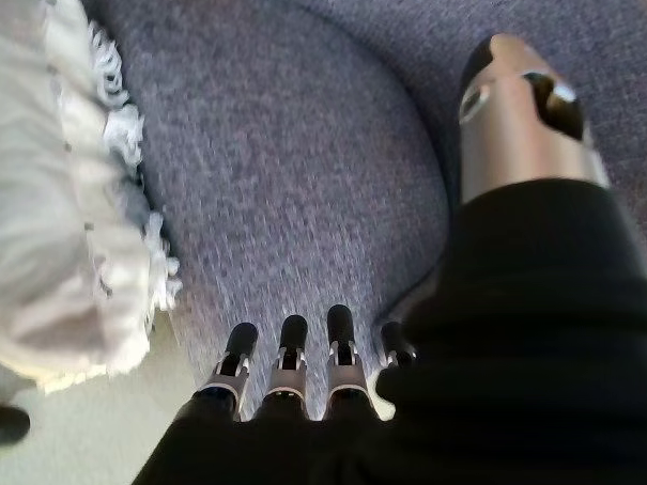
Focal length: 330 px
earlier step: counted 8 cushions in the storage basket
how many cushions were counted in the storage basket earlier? 8 cushions
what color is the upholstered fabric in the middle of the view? it's a bluish grey.
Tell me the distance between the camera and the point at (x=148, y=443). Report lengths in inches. 21.7
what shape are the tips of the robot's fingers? they're rounded at the ends.
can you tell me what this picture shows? a robot hand with black and metallic fingers is reaching over a piece of upholstered furniture, with a pale fringed fabric item on the left.
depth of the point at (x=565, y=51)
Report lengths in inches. 22.2
